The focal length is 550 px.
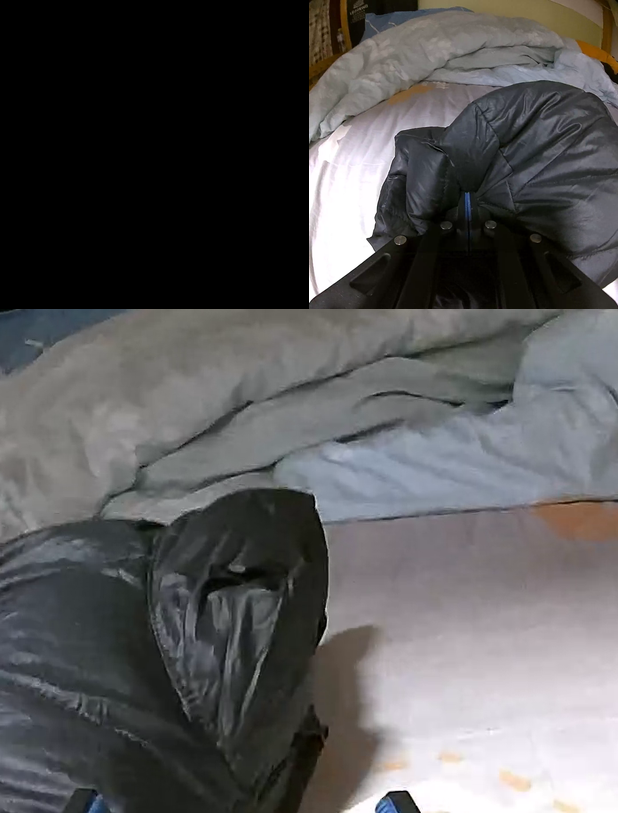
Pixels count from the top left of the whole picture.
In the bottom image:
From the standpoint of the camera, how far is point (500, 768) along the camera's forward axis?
0.230m

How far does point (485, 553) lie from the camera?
1.424 ft

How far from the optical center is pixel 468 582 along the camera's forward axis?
1.299 ft

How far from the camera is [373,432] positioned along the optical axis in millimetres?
611

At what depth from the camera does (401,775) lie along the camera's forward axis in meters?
0.237

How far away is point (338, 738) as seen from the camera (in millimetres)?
266

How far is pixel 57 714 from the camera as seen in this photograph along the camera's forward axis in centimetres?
13.3

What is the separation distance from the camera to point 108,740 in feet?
0.434

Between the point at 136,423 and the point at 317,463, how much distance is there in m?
0.216

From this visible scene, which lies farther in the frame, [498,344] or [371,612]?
[498,344]

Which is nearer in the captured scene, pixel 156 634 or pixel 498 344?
pixel 156 634

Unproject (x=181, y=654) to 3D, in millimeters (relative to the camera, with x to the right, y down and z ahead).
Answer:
(-38, 27, 157)

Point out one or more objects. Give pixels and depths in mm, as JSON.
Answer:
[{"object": "white sheet", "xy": [557, 682], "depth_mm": 277}]

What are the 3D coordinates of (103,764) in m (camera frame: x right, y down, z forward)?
(-0.052, 0.051, 0.126)

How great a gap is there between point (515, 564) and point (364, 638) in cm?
14.9

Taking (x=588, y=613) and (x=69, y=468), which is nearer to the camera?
(x=588, y=613)

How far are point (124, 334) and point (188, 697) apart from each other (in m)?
0.690

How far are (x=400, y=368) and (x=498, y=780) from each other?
1.738 feet
